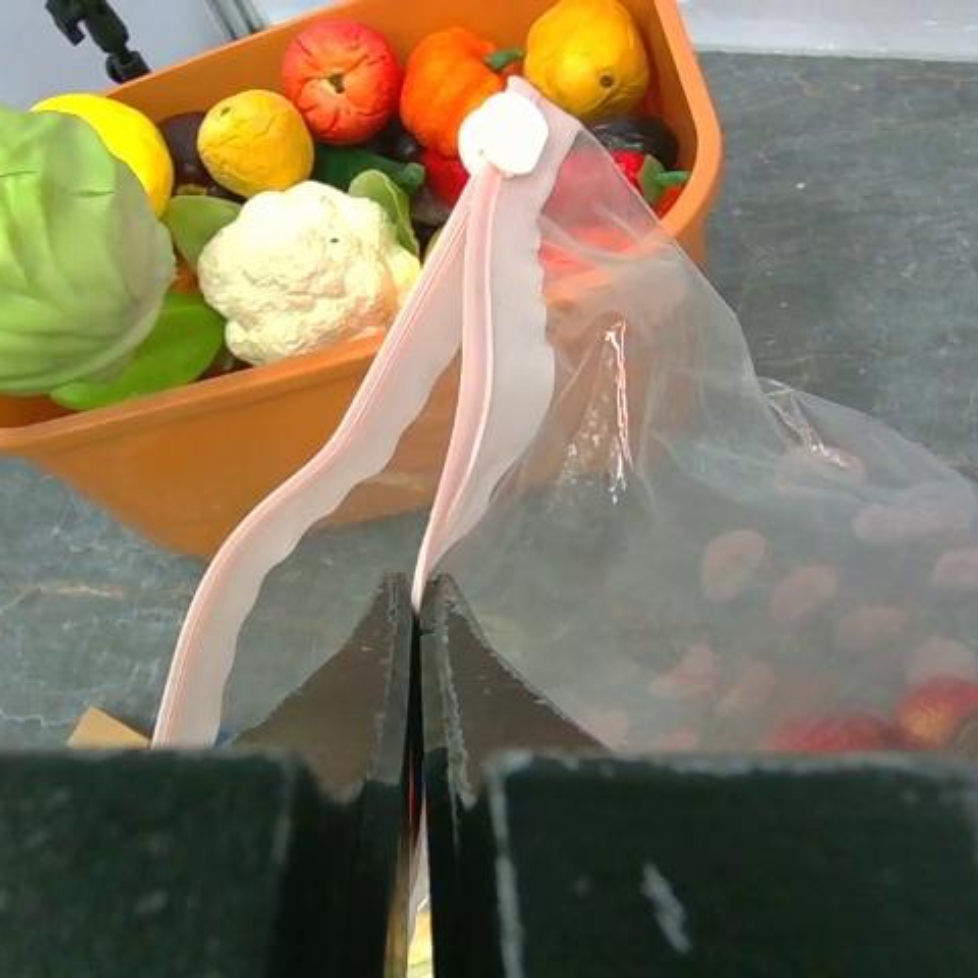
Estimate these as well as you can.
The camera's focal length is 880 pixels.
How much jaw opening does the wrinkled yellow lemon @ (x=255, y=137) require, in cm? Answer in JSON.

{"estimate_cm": 5.8}

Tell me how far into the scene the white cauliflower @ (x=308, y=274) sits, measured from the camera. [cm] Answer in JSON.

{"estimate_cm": 44.1}

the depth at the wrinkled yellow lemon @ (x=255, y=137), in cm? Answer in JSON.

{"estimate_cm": 46.4}

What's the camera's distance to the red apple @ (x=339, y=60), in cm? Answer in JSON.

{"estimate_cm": 47.1}

